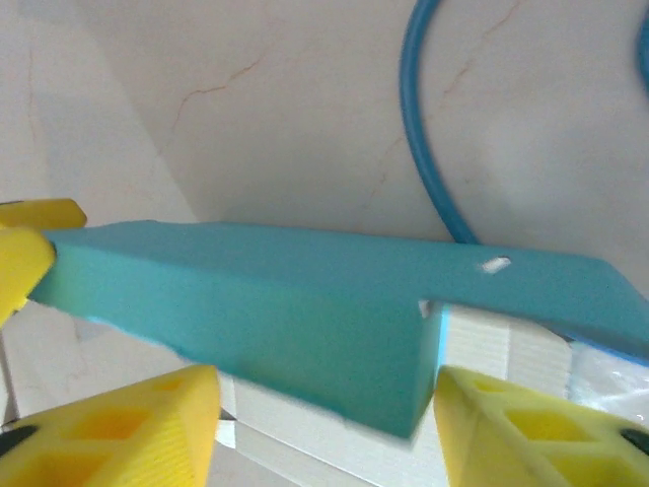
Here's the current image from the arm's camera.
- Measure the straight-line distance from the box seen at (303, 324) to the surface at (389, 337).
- about 2cm
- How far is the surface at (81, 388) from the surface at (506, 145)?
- about 48cm
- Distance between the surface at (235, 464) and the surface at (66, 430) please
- about 30cm
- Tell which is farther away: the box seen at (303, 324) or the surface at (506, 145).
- the surface at (506, 145)
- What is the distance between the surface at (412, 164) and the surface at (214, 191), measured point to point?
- about 14cm
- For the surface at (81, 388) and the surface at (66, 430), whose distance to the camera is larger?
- the surface at (81, 388)
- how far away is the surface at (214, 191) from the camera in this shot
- about 28cm
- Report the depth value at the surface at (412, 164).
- about 21cm
